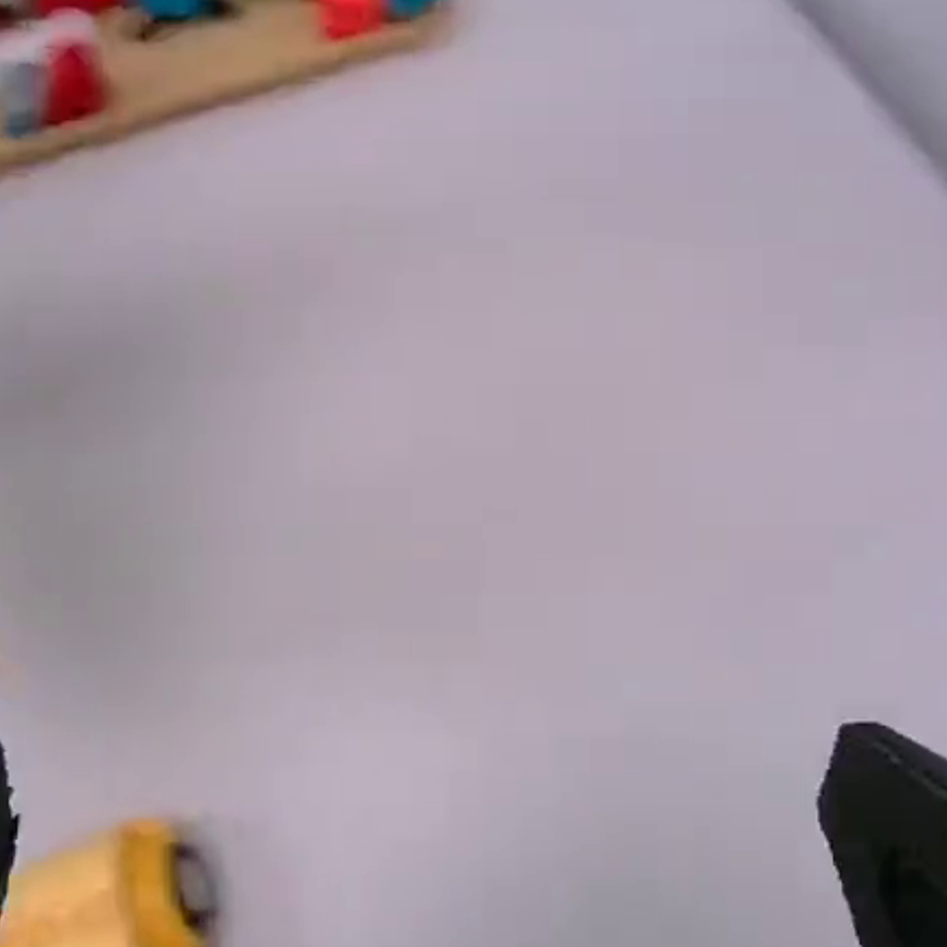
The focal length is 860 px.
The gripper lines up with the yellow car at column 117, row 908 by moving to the left.
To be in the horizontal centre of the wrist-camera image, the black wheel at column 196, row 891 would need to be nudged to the right.
